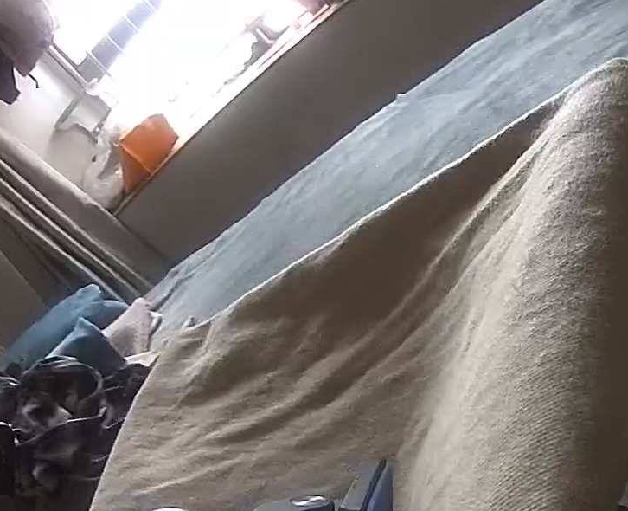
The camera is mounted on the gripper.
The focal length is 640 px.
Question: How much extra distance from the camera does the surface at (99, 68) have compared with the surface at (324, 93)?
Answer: 94 cm

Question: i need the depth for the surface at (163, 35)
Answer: 263 cm

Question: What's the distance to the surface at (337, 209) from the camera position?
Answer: 89 cm

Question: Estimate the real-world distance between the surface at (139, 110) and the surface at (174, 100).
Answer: 19 cm

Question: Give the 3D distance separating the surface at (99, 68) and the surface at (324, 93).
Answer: 144 cm

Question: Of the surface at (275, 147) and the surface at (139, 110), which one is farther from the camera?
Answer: The surface at (139, 110)

